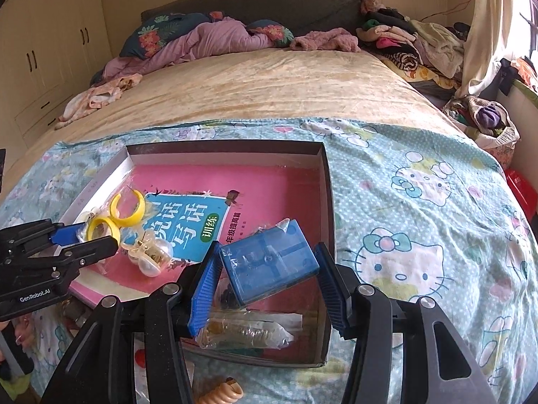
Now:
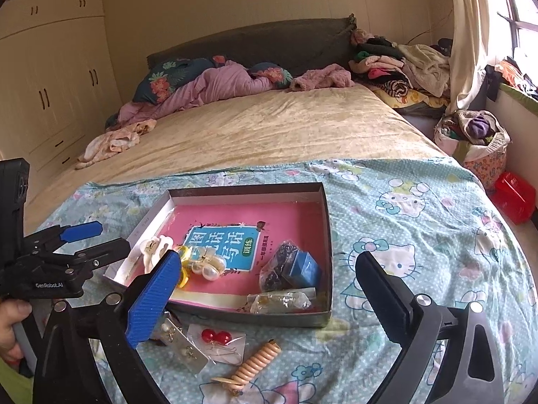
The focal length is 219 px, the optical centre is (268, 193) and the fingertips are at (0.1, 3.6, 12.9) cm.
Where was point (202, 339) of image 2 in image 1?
[136, 361]
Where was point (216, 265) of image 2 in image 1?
[157, 255]
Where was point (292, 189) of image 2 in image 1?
[281, 148]
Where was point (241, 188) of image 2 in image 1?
[214, 144]
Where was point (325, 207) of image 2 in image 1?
[326, 175]
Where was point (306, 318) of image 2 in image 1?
[283, 367]
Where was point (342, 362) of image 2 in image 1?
out of view
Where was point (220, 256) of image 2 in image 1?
[168, 239]
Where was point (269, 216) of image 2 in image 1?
[246, 184]
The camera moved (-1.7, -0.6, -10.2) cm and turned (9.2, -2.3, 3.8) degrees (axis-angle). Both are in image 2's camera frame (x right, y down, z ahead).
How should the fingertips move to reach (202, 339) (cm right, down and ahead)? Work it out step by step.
Same point in image 1: (136, 361)
Lens distortion: too large to triangulate
Estimated depth: about 19.3 cm
Right of the camera: about -7.2 cm
Down from the camera: about 16.0 cm
From the fingertips = (right, down, depth) - fingertips = (-7.2, 16.0, 19.3) - (0.1, 3.6, 12.9) = (-7.3, 12.4, 6.4) cm
Between the fingers? no
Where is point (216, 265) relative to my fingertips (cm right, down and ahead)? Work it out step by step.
Same point in image 1: (157, 255)
Lens distortion: too large to triangulate
Estimated depth: about 26.2 cm
Right of the camera: about -6.5 cm
Down from the camera: about 9.1 cm
From the fingertips = (right, down, depth) - fingertips = (-6.5, 9.1, 26.2) - (0.1, 3.6, 12.9) = (-6.6, 5.5, 13.3) cm
Between the fingers? no
